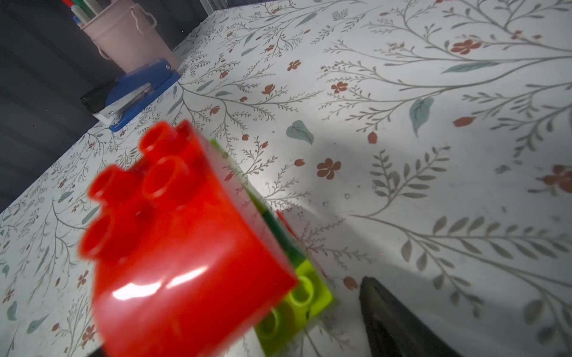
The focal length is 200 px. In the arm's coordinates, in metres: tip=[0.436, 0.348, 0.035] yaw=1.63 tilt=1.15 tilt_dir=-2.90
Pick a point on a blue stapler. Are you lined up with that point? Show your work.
Blue stapler: pixel (139, 90)
Where the gripper would land if lowered straight down: (278, 289)
Gap right in the image ≈ -0.253 m
Gap up in the image ≈ 0.297 m
Image right, in the arm's axes = (cos(yaw), sin(yaw)) = (cos(1.63), sin(1.63)) = (-0.059, 0.998)
Image up, in the arm's axes = (-sin(yaw), cos(yaw)) = (-0.998, -0.059)
Move = gap right × image right + gap up × image up = -0.253 × (-0.059, 0.998) + 0.297 × (-0.998, -0.059) = (-0.281, -0.270) m
New position = tip + move = (0.436, 0.348) + (-0.281, -0.270) = (0.155, 0.078) m
Distance to move = √((-0.281)² + (-0.270)²) = 0.390 m
Lined up (within 0.02 m)? 0.390 ≥ 0.02, so no
